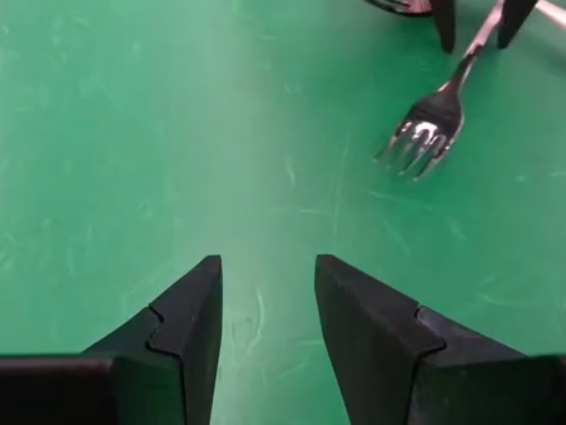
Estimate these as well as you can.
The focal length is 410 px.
How far is the metal-tined fork at (430, 128) from the end effector fingertips in cm? Just the number.
13.5
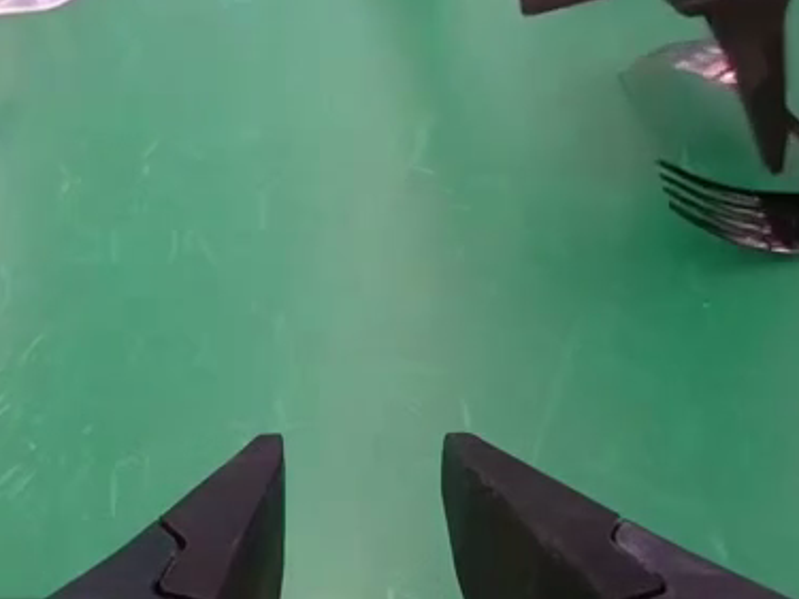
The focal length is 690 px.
How far is the metal-tined fork from the end effector fingertips in cm? Just the number.
21.2
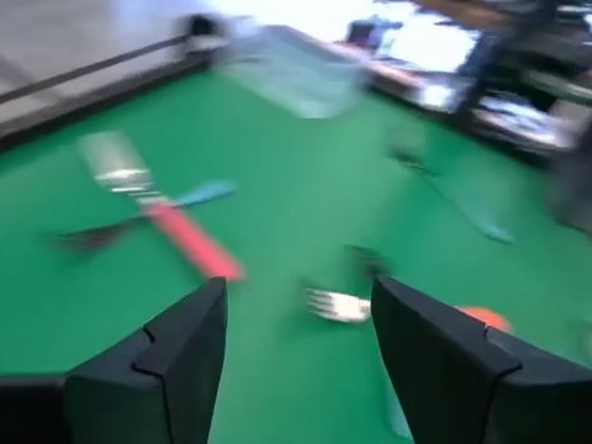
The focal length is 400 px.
How far is the handle at (206, 253) from the end effector fingertips in cm? Just the number.
20.8
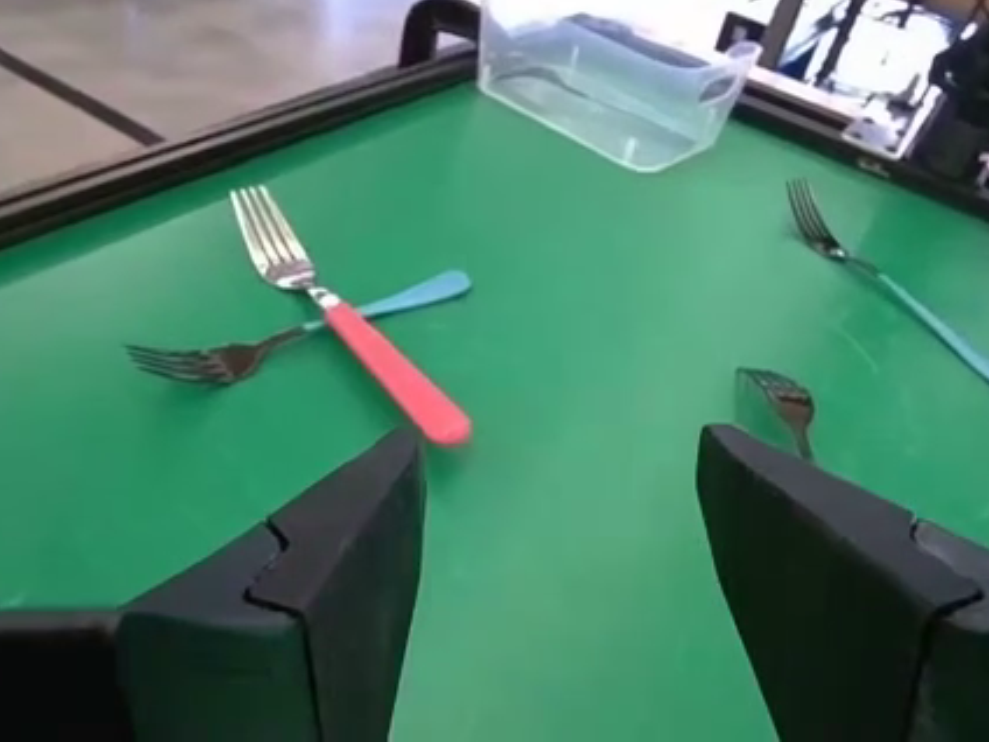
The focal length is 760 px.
How far is the handle at (437, 416) from the end effector fingertips in cm? Just the number.
20.0
